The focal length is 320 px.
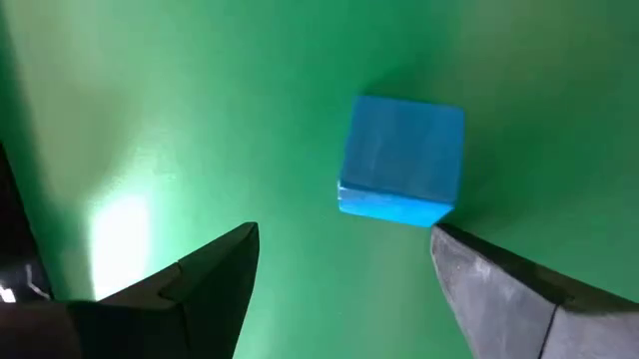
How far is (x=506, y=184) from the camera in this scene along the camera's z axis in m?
0.085

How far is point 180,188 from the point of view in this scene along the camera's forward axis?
0.357 ft

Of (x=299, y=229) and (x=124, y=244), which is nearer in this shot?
(x=299, y=229)

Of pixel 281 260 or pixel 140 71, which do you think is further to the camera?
pixel 281 260

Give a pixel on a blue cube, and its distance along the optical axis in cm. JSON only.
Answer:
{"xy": [401, 159], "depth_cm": 7.5}

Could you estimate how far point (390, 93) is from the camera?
80 millimetres

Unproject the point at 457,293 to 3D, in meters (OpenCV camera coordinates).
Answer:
(0.039, 0.032, 0.092)

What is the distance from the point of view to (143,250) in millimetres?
128

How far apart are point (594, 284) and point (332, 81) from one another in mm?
95

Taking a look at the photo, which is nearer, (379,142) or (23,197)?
(379,142)

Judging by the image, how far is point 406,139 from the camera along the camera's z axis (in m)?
0.076

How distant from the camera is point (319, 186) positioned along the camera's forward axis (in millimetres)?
97

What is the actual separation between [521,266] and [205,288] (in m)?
0.070

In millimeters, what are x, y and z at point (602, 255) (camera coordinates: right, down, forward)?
(77, 20, 88)

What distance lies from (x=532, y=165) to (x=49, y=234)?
0.591 feet

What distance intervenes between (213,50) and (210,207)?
51 millimetres

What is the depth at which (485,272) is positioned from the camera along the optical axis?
0.259 feet

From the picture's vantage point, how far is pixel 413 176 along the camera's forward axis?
0.239 feet
